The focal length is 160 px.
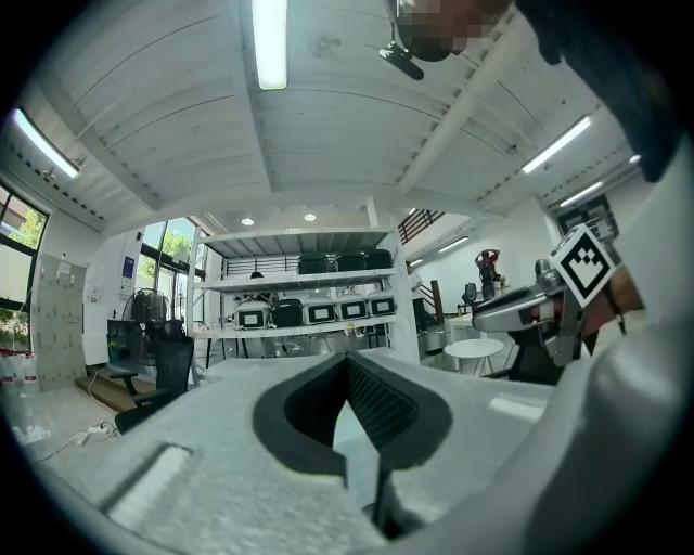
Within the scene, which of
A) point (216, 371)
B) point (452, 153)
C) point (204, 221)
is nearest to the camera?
point (216, 371)

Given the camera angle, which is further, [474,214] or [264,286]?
[474,214]

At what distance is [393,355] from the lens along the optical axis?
59.47 inches

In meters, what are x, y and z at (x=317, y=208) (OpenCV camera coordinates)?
(-0.917, -2.214, 5.327)

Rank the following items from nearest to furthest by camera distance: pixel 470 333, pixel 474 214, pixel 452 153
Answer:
pixel 452 153 < pixel 470 333 < pixel 474 214

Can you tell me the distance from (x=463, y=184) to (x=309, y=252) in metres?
2.91

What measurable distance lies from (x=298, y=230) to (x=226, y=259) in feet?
3.61

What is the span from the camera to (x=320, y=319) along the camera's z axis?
1.42 metres

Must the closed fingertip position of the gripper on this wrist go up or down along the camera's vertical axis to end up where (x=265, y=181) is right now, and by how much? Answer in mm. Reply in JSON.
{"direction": "up", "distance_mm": 1151}

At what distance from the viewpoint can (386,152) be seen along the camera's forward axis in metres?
1.71

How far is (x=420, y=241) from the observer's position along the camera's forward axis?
202.16 inches

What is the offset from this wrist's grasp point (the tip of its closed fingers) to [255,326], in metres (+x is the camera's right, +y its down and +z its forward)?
(-0.770, 0.409, 1.157)

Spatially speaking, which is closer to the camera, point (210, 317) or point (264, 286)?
point (264, 286)

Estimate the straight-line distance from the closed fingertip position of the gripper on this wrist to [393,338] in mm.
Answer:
1972

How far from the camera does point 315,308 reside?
1.43 m

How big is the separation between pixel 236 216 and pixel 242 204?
13.106 ft

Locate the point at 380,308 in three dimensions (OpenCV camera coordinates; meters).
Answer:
(0.345, 0.338, 1.523)

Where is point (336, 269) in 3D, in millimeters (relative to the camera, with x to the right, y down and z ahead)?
(-67, -36, 1478)

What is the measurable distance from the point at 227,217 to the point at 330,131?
5234 millimetres

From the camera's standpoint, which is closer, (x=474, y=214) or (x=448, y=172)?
(x=448, y=172)

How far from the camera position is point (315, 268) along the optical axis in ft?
4.78

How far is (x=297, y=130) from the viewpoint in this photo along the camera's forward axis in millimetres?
1299

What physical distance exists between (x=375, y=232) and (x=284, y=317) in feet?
3.79

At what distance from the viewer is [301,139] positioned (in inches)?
55.55

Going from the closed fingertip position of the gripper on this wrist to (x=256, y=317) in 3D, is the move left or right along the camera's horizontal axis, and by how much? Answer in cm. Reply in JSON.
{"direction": "left", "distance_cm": 76.5}

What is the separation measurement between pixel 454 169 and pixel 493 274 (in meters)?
2.70

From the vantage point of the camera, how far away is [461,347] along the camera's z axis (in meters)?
1.15
